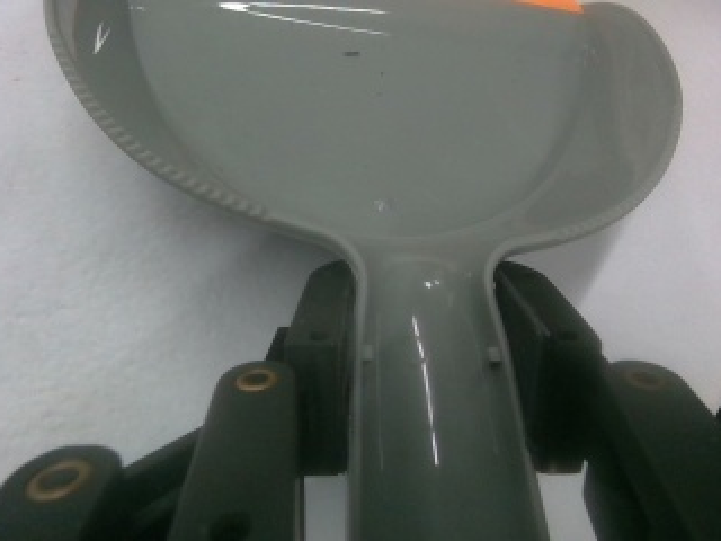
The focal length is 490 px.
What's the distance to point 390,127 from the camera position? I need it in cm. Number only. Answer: 14.0
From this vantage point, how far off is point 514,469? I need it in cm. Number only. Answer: 7.1
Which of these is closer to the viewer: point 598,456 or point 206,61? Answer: point 598,456
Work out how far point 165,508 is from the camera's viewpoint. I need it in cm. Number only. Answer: 6.2
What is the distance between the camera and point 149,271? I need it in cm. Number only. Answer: 13.9
